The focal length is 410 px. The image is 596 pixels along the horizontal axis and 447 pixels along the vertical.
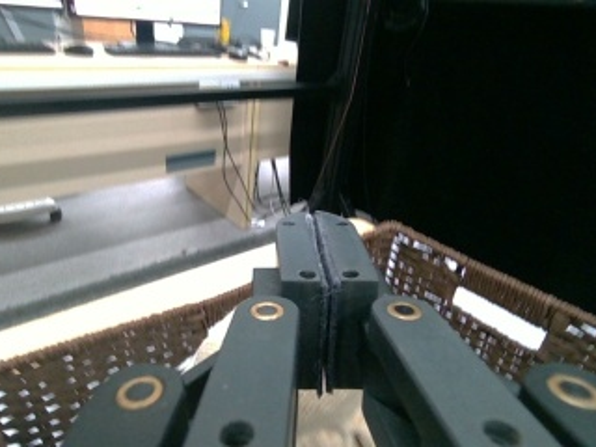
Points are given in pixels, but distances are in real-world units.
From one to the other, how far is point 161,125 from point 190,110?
5.05 inches

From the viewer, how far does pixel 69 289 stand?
1.388 m

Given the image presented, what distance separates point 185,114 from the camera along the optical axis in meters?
1.486

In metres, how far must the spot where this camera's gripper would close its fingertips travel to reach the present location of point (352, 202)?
1.676

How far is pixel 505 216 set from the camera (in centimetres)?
132.1

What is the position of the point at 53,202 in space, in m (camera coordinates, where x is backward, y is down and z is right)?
(-1.759, -0.098, -1.116)

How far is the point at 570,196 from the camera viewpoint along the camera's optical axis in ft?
3.827

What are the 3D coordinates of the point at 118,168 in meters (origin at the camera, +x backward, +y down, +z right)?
(-1.411, -0.198, -0.648)

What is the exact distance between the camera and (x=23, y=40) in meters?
1.540

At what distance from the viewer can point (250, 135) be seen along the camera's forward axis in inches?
68.00

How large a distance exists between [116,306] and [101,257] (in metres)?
1.260

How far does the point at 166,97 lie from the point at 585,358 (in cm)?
108.6

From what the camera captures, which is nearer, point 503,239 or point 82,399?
point 82,399

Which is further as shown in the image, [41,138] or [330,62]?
[330,62]

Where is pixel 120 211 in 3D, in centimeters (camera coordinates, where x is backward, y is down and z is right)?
(-192.7, -6.0, -87.5)

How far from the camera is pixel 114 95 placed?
3.391ft

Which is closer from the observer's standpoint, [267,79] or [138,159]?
[138,159]

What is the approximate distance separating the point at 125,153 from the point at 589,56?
1402 mm

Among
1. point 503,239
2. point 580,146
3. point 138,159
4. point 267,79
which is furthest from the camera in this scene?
point 267,79

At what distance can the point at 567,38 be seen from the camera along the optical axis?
1.087 m

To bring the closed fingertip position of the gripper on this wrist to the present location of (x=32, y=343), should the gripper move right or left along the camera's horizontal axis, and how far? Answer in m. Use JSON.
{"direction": "left", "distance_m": 0.283}

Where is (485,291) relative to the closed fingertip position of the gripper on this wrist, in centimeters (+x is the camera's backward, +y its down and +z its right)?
(-26.3, 5.4, 16.7)

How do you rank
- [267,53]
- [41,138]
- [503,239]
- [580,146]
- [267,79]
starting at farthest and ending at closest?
[267,53] → [267,79] → [503,239] → [41,138] → [580,146]

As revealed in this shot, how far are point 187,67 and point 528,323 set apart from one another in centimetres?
134.3

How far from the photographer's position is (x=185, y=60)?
147.4 cm

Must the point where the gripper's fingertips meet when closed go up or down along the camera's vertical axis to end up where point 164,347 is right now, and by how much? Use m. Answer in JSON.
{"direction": "down", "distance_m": 0.084}

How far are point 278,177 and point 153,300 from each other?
63.69 inches
